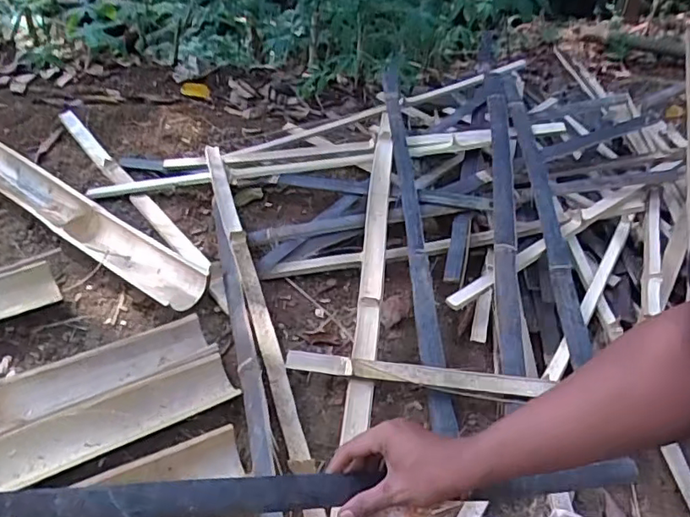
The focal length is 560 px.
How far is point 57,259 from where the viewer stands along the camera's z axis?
1.072 meters

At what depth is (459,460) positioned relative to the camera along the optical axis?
0.481m

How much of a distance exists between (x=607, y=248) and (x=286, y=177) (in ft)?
2.196

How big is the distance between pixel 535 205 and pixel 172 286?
717mm

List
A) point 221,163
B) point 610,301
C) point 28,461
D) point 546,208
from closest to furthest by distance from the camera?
point 28,461
point 610,301
point 546,208
point 221,163

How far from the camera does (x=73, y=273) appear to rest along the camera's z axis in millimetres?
1068

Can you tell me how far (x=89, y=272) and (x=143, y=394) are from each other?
0.348m

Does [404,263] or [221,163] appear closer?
[404,263]

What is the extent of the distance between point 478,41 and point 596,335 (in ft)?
5.935

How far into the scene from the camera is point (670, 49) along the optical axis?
245.2cm

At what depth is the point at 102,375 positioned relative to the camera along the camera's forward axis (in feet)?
2.858

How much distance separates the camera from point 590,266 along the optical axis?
42.26 inches

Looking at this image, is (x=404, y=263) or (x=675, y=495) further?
(x=404, y=263)

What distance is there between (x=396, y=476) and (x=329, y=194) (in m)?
0.847

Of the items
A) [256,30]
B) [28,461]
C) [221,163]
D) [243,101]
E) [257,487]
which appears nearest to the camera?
[257,487]

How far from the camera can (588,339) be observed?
0.934m

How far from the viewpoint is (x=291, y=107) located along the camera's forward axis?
1734mm

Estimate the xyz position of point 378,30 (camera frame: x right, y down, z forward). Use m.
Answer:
(0.124, -0.840, 2.139)

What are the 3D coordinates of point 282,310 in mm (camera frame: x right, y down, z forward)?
(-116, 96, 1033)

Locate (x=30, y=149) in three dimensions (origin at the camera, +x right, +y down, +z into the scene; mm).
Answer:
(-755, -260, 1367)

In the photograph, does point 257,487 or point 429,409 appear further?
point 429,409

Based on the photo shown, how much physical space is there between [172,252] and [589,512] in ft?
2.679

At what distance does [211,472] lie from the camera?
2.539 ft
